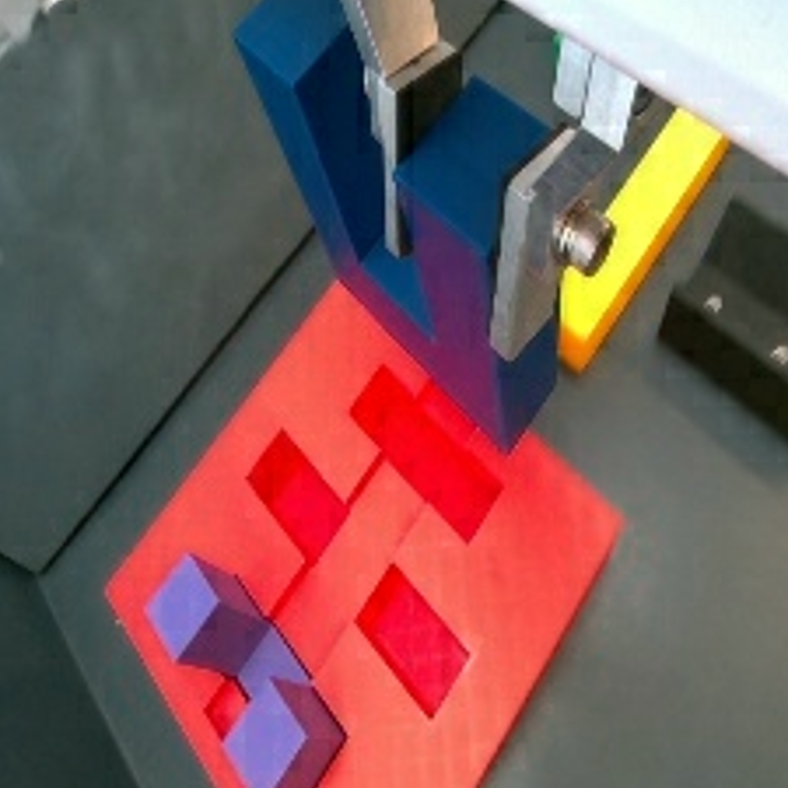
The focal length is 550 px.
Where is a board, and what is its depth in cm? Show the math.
Pixel: (520, 530)
Opposite edges: (186, 476), (514, 722)
Apparent size = √((514 − 186)² + (722 − 476)²) = 410 px
Real size ≈ 23.8 cm
Distance from the camera = focal length × real size ÷ apparent size = 550 × 23.8 ÷ 410 = 31.9 cm
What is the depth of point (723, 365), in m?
0.367
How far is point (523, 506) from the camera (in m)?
0.325
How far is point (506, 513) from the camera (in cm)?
32.5
